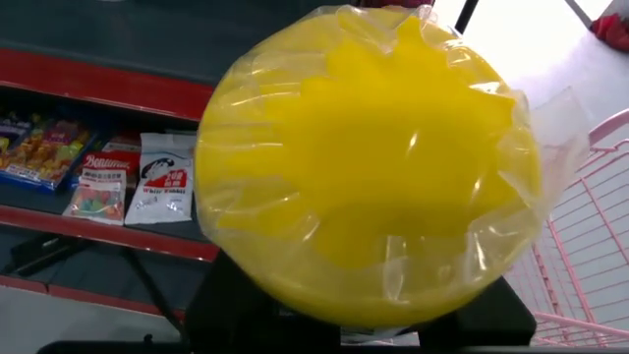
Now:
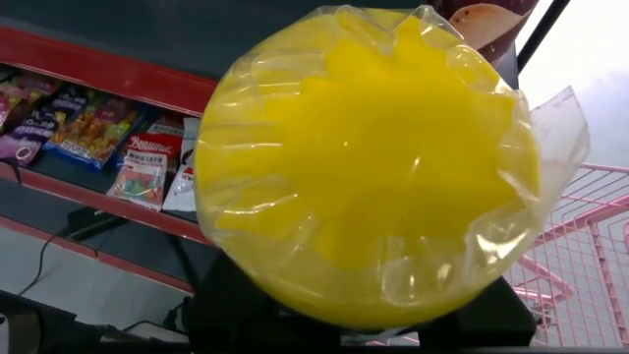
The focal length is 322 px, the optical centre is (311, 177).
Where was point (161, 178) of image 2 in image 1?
[121, 194]
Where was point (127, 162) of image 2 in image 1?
[82, 181]
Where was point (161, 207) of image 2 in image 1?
[123, 222]
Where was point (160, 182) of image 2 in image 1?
[120, 197]
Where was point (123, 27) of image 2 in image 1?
[85, 38]
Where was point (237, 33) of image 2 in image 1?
[195, 41]
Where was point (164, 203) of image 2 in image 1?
[126, 217]
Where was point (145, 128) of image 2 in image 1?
[100, 147]
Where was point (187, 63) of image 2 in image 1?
[152, 67]
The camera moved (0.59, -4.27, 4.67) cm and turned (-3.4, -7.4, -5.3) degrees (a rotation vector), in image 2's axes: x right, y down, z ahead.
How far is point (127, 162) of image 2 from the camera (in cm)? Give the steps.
Same point in image 1: (82, 181)
Lens distortion: small
With the camera's turn undone = (82, 181) rotated by (3.4, 7.4, 5.3) degrees = (140, 145)
Disparity in y = 145 - 162 = -17 px
Pixels from centre = 145 - 177 = -32 px
Depth = (focal length × move down - pixels from centre × move ahead) / disparity = (322 × (-4.27) - (-32) × 4.67) / (-17) = (-1374.94 - (-149.44)) / (-17) = -1225.5 / (-17) = 72.1 cm
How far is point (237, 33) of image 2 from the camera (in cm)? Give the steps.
Same point in image 1: (195, 41)
Lens distortion: small
With the camera's turn undone = (195, 41) rotated by (3.4, 7.4, 5.3) degrees = (251, 15)
Disparity in y = 15 - 33 = -18 px
Pixels from centre = 15 - 177 = -162 px
Depth = (focal length × move down - pixels from centre × move ahead) / disparity = (322 × (-4.27) - (-162) × 4.67) / (-18) = (-1374.94 - (-756.54)) / (-18) = -618.4 / (-18) = 34.4 cm
